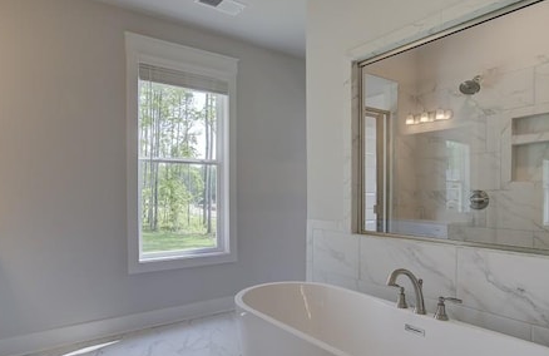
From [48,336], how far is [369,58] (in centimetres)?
299

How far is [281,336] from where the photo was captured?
57.0 inches

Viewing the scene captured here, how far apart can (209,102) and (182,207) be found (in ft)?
3.44

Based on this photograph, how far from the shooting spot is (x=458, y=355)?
1531 millimetres

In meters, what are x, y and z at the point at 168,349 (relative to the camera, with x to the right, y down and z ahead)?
(-0.79, 1.27, 2.42)

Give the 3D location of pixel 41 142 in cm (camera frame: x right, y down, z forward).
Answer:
(-171, -26, 240)

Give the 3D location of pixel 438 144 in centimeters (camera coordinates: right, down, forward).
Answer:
(108, -21, 244)

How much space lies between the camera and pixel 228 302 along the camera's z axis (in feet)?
10.8

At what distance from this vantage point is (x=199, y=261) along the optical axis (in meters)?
3.11

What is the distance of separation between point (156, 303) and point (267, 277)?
3.91 ft

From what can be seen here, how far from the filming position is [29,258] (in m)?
2.31

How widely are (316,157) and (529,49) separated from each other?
129cm

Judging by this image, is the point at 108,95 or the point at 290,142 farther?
the point at 290,142

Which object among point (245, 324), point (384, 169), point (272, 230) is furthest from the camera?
point (272, 230)

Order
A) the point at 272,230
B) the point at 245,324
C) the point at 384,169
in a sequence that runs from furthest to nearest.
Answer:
the point at 272,230 → the point at 384,169 → the point at 245,324

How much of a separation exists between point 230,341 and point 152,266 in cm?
91

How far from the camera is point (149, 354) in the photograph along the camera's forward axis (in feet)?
7.62

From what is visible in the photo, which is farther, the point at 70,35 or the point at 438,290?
the point at 70,35

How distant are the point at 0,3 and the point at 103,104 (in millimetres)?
906

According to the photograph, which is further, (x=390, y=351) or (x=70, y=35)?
(x=70, y=35)

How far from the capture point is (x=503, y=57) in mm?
2072

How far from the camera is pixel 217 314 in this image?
3.17 metres

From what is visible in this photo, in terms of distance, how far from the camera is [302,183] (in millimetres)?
3887
